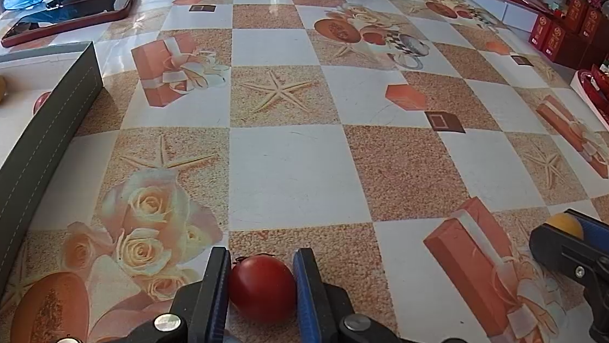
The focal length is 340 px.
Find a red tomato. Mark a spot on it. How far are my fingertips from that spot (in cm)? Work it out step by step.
Where the fingertips would meet: pixel (259, 263), depth ≈ 13.1 cm
Red tomato: pixel (263, 292), depth ≈ 10.3 cm
Ahead = object depth - fingertip depth = 10.3 - 13.1 = -2.8 cm
Right of the fingertips ≈ 0.1 cm
Down from the fingertips ≈ 0.2 cm
Distance = sqrt(ahead^2 + right^2 + down^2) = sqrt((-2.8)^2 + 0.1^2 + 0.2^2) = 2.8 cm
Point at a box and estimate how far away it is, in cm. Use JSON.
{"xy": [472, 247], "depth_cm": 13.4}
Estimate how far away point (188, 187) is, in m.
0.15
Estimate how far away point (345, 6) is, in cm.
32.4
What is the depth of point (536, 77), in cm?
24.9
